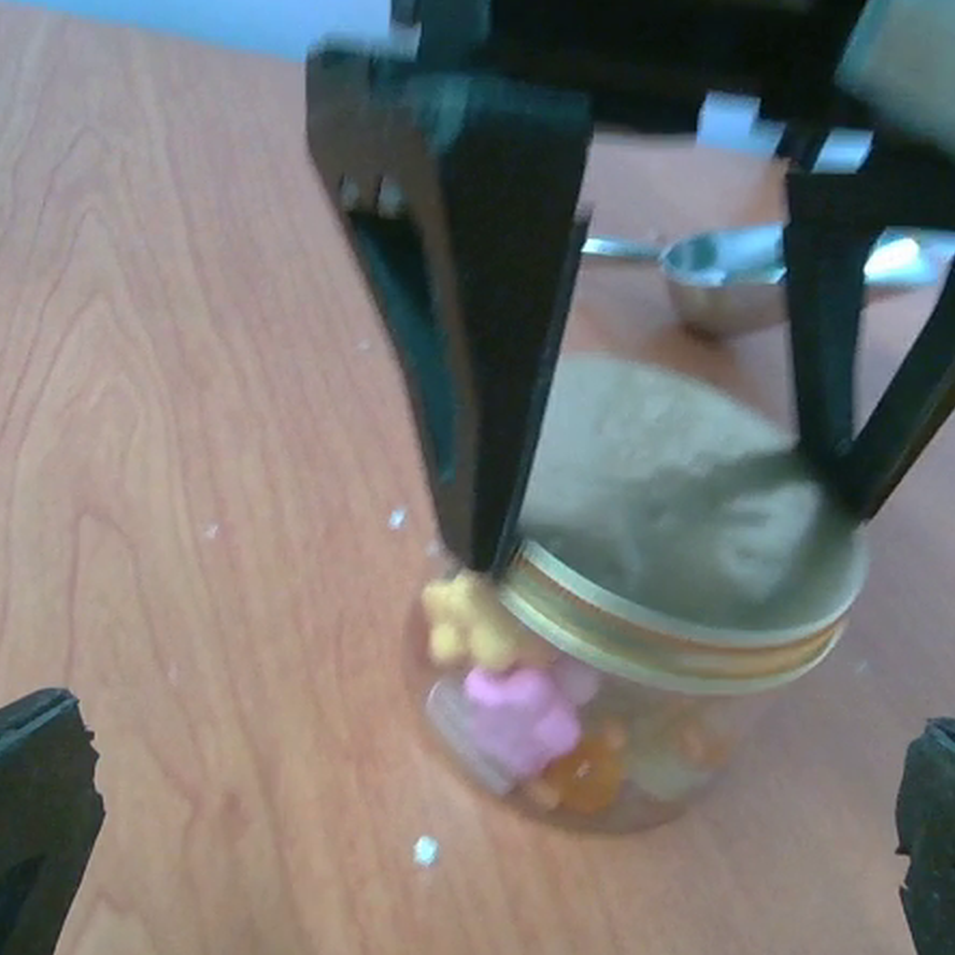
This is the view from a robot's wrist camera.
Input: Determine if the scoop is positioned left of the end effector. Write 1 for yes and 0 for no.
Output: 0
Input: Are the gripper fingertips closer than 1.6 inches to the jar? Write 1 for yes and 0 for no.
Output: 0
